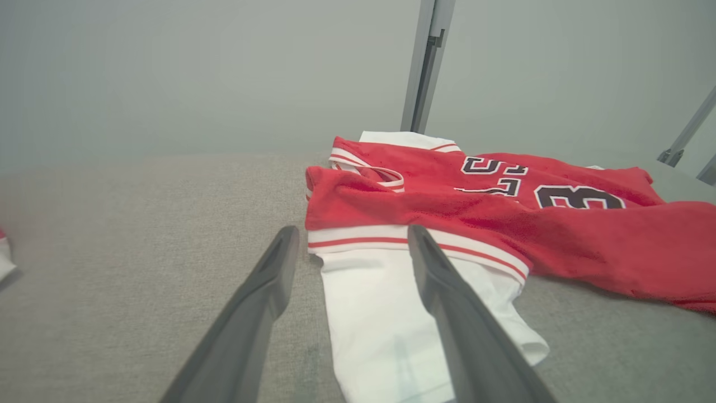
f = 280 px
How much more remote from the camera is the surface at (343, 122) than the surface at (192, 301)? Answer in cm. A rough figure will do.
Roughly 47 cm.
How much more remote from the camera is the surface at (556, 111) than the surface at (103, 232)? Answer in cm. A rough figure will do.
Roughly 51 cm.
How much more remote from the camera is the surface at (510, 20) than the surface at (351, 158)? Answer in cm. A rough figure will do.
Roughly 28 cm.
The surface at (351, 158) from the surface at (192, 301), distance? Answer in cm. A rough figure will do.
Roughly 19 cm.
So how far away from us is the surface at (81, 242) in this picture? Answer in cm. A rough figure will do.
Roughly 20 cm.
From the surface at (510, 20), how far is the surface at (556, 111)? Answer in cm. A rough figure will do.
Roughly 29 cm.
